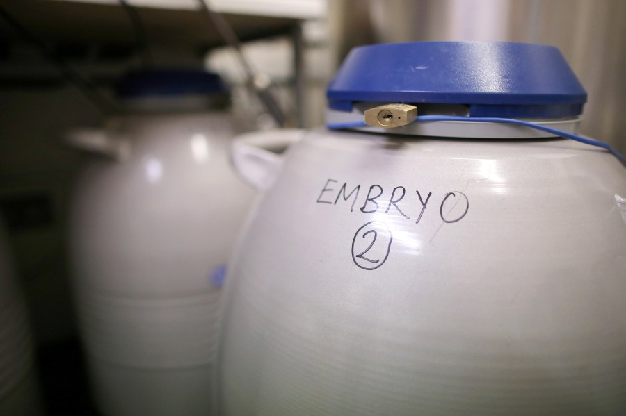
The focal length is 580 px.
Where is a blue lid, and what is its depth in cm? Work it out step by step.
Pixel: (462, 77)
Endpoints: (337, 73), (581, 85)
Size in pixels = √((581 − 337)² + (85 − 73)²) = 244 px
Real size ≈ 19.5 cm
Depth = focal length × real size ÷ size in pixels = 580 × 19.5 ÷ 244 = 46.4 cm
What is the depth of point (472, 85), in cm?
44.7
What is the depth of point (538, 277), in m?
0.412
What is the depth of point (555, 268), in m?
0.414
